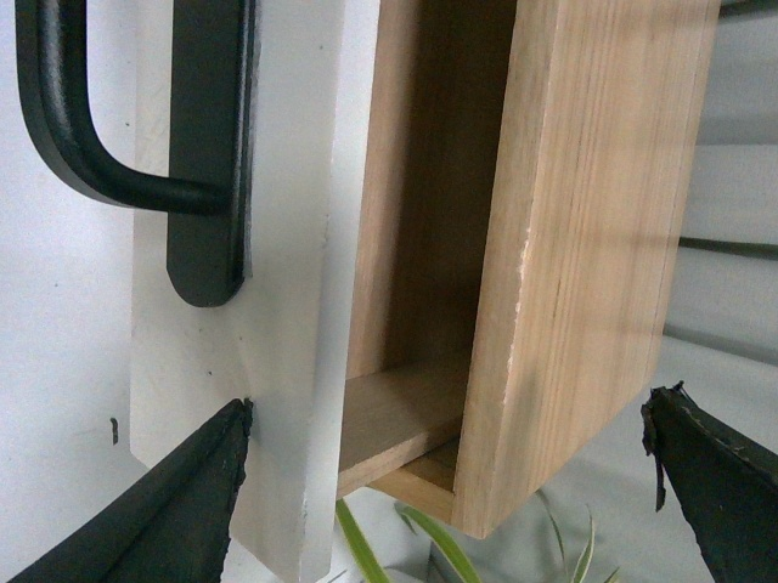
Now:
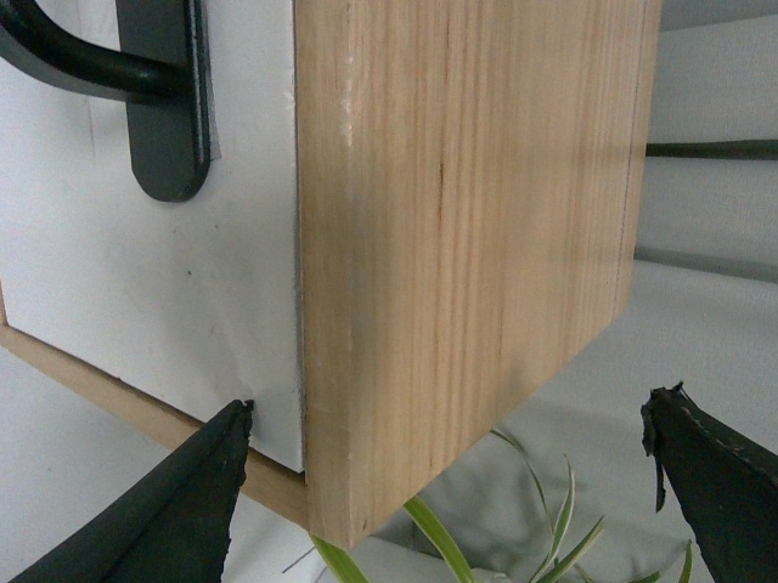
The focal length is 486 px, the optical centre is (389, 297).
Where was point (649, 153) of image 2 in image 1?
[681, 244]
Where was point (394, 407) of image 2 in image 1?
[516, 444]
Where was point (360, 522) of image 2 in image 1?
[490, 521]
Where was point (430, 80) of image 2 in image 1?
[560, 230]
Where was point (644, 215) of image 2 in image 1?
[672, 297]
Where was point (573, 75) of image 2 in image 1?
[634, 202]
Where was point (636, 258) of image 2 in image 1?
[665, 333]
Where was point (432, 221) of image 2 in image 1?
[549, 319]
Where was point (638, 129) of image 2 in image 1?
[675, 224]
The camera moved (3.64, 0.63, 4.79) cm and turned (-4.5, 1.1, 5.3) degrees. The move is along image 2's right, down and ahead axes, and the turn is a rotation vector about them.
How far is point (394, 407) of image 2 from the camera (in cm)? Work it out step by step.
Same point in image 1: (516, 444)
Lens distortion: small
Without the rotation = (516, 444) rotated by (4.5, -1.1, -5.3) degrees = (515, 391)
Disparity in x = 515 - 394 = 121 px
Pixels from centre = 515 - 389 = 126 px
Depth = (focal length · move right - pixels from centre · move ahead) / disparity = (486 · 3.64 - 126 · 4.79) / 121 = (1769.04 - 603.54) / 121 = 1165.5 / 121 = 9.6 cm
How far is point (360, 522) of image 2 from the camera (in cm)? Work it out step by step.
Same point in image 1: (490, 521)
Lens distortion: small
Without the rotation = (490, 521) rotated by (4.5, -1.1, -5.3) degrees = (495, 466)
Disparity in x = 495 - 360 = 135 px
Pixels from centre = 495 - 389 = 106 px
Depth = (focal length · move right - pixels from centre · move ahead) / disparity = (486 · 3.64 - 106 · 4.79) / 135 = (1769.04 - 507.74) / 135 = 1261.3 / 135 = 9.3 cm
